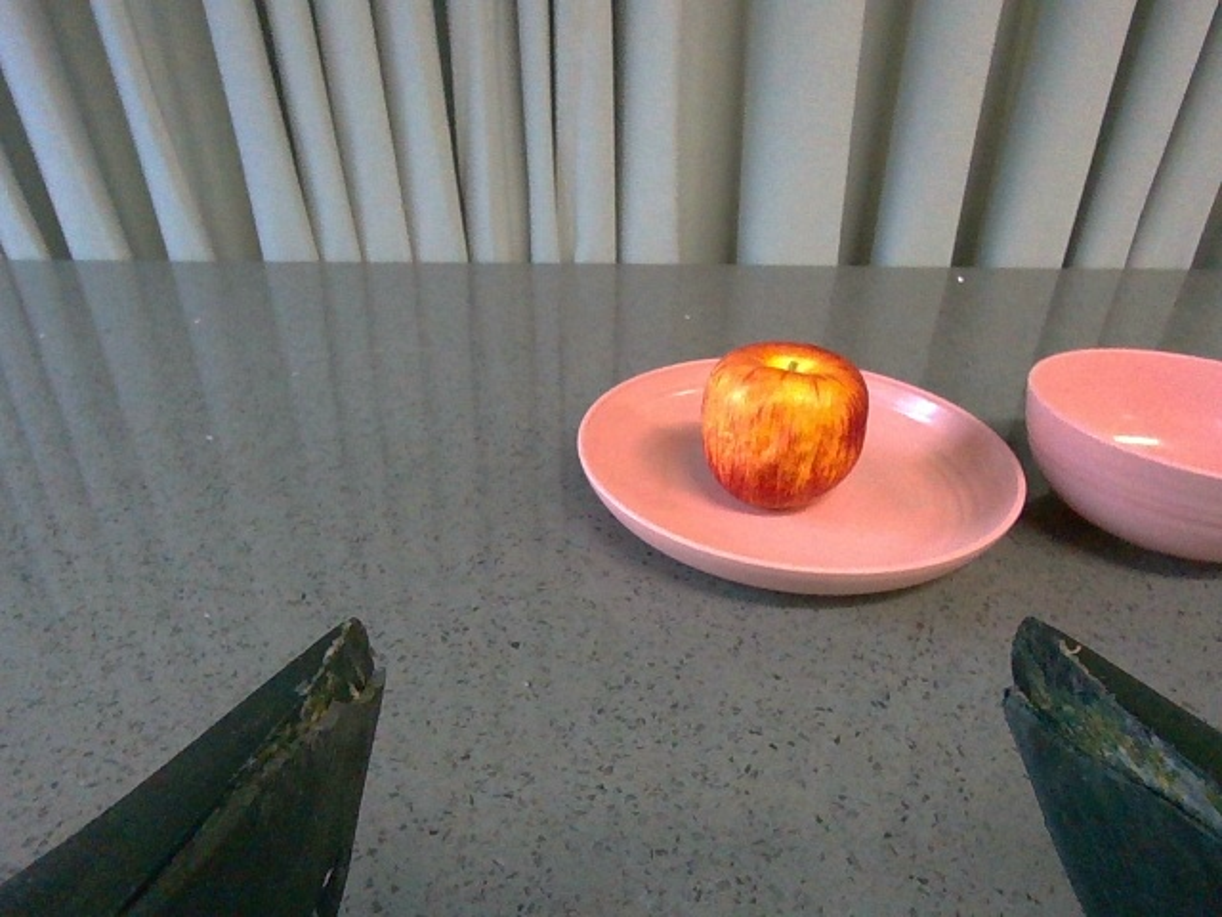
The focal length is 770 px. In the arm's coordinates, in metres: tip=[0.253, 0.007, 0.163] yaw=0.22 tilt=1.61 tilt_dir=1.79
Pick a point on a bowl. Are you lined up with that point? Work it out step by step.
Bowl: at (1121, 421)
Spot straight below the gripper: below the picture
Offset right in the picture ≈ 0.248 m
Offset up in the picture ≈ 0.261 m
Picture right, in the arm's axes = (cos(yaw), sin(yaw)) = (cos(0.22), sin(0.22)) = (0.976, 0.218)
Picture up, in the arm's axes = (-sin(yaw), cos(yaw)) = (-0.218, 0.976)
Move = offset right · picture right + offset up · picture up = 0.248 · (0.976, 0.218) + 0.261 · (-0.218, 0.976) = (0.185, 0.309) m
Target = tip + move = (0.253, 0.007) + (0.185, 0.309) = (0.438, 0.316) m
Length of the move = √(0.185² + 0.309²) = 0.360 m
Lined up (within 0.02 m)? 0.360 ≥ 0.02, so no
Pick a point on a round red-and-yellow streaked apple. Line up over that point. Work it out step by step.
Round red-and-yellow streaked apple: at (787, 405)
Spot straight below the gripper: below the picture
Offset right in the picture ≈ 0.061 m
Offset up in the picture ≈ 0.190 m
Picture right, in the arm's axes = (cos(yaw), sin(yaw)) = (cos(0.22), sin(0.22)) = (0.976, 0.218)
Picture up, in the arm's axes = (-sin(yaw), cos(yaw)) = (-0.218, 0.976)
Move = offset right · picture right + offset up · picture up = 0.061 · (0.976, 0.218) + 0.190 · (-0.218, 0.976) = (0.018, 0.199) m
Target = tip + move = (0.253, 0.007) + (0.018, 0.199) = (0.271, 0.206) m
Length of the move = √(0.018² + 0.199²) = 0.200 m
Lined up before the move (within 0.02 m)? 0.200 ≥ 0.02, so no
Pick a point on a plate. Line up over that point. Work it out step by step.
Plate: at (936, 488)
Spot straight below the gripper: below the picture
Offset right in the picture ≈ 0.143 m
Offset up in the picture ≈ 0.221 m
Picture right, in the arm's axes = (cos(yaw), sin(yaw)) = (cos(0.22), sin(0.22)) = (0.976, 0.218)
Picture up, in the arm's axes = (-sin(yaw), cos(yaw)) = (-0.218, 0.976)
Move = offset right · picture right + offset up · picture up = 0.143 · (0.976, 0.218) + 0.221 · (-0.218, 0.976) = (0.091, 0.247) m
Target = tip + move = (0.253, 0.007) + (0.091, 0.247) = (0.344, 0.254) m
Length of the move = √(0.091² + 0.247²) = 0.263 m
Lined up before the move (within 0.02 m)? 0.263 ≥ 0.02, so no
